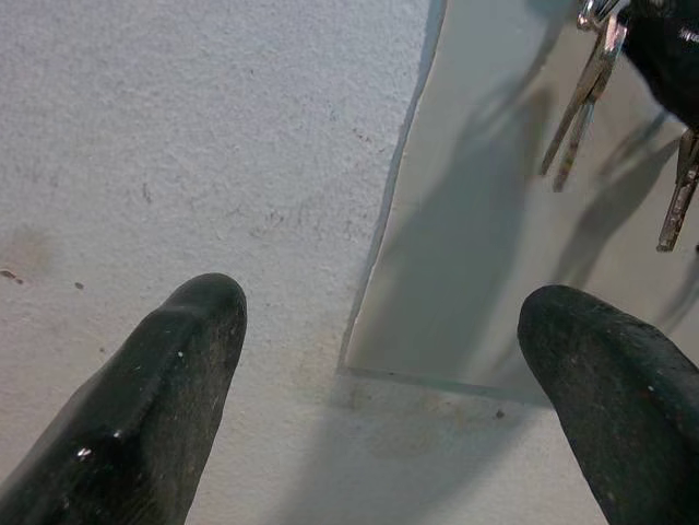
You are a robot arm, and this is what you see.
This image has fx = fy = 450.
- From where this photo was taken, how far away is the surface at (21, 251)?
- Around 176 mm.
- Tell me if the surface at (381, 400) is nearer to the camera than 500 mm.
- Yes.
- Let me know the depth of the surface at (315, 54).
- It's 162 mm away.
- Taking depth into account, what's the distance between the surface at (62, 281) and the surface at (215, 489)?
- It's about 132 mm.
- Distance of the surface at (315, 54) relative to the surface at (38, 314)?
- My estimate is 157 mm.
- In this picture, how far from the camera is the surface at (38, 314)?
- Somewhere near 187 mm.
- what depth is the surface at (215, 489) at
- I'd estimate 233 mm.
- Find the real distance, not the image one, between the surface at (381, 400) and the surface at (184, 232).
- My estimate is 125 mm.
